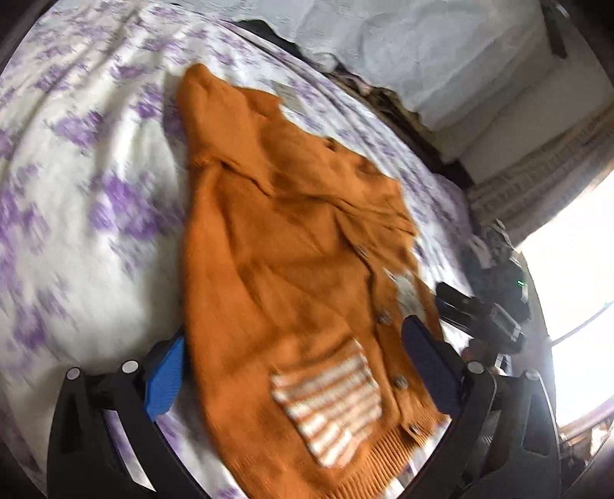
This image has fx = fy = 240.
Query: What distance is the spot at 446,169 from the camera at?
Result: 95.1 cm
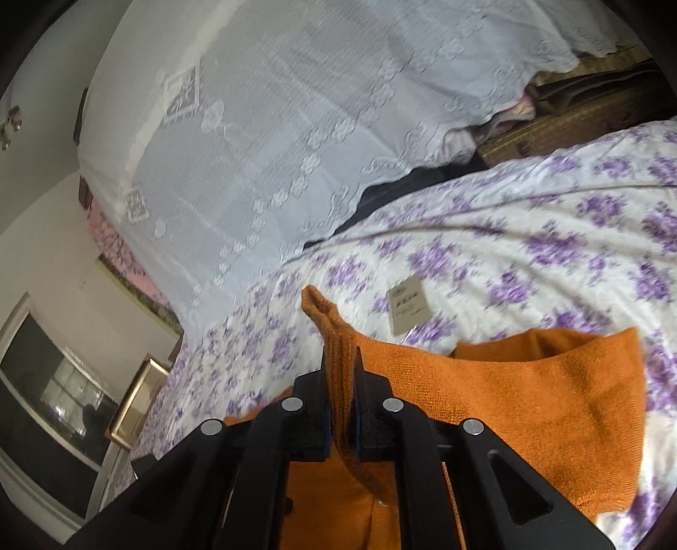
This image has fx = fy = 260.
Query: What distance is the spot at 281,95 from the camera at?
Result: 43.8 cm
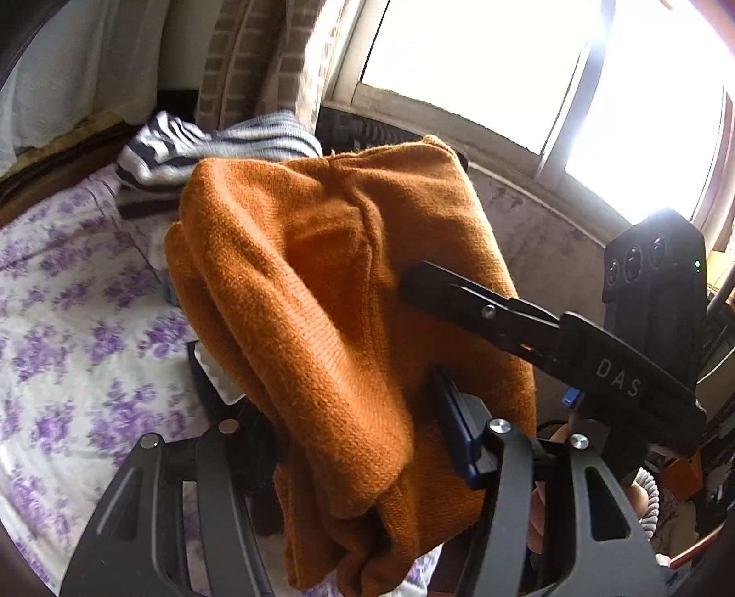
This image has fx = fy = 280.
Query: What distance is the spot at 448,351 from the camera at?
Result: 11.1 cm
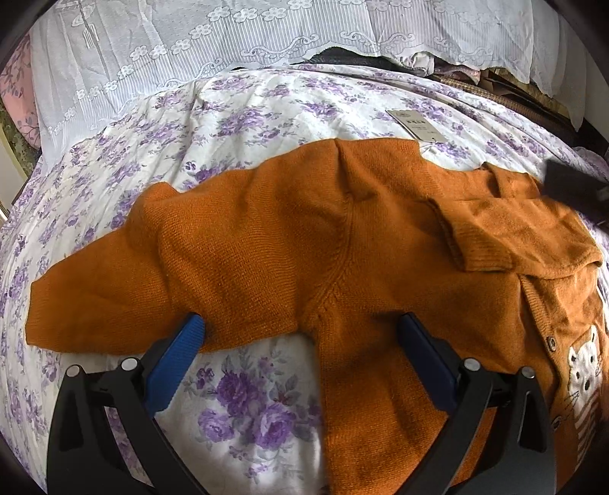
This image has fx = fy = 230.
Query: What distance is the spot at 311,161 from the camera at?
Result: 15.9 cm
